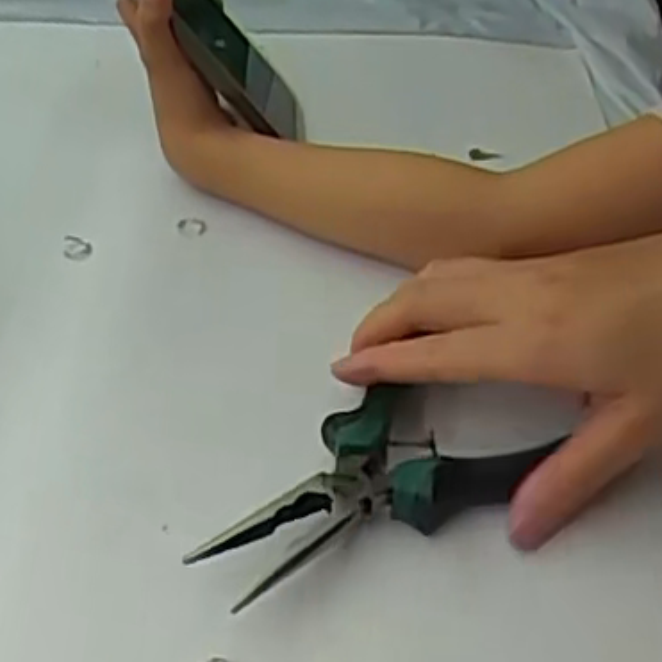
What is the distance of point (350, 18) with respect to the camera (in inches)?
26.53

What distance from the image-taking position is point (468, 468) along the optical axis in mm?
376

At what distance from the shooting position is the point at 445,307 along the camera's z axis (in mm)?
394

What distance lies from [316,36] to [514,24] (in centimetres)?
12.9

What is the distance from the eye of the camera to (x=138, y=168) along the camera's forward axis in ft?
1.69

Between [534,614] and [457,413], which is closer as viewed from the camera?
[534,614]

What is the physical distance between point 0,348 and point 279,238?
0.13m

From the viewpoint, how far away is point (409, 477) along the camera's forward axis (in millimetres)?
368

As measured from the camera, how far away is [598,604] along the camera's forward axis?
35.5cm

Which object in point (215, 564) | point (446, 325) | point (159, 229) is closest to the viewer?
point (215, 564)

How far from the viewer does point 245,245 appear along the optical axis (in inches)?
19.46

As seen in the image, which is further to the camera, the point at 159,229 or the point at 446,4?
the point at 446,4

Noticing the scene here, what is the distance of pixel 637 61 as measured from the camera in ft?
2.08

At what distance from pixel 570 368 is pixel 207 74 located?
0.24m

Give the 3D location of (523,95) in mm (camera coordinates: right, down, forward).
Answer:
(124, -151, 682)

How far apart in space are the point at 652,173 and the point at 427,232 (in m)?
0.10

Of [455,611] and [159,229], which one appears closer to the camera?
[455,611]

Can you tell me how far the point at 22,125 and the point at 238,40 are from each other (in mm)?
121

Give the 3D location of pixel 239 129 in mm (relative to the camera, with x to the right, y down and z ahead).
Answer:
(-43, -95, 503)

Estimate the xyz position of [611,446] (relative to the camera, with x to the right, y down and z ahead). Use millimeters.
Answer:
(93, 38, 361)

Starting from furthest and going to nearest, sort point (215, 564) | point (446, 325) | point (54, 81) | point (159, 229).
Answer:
point (54, 81) > point (159, 229) > point (446, 325) > point (215, 564)

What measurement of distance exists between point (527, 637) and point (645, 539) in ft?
0.18

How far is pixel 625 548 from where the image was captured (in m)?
0.37
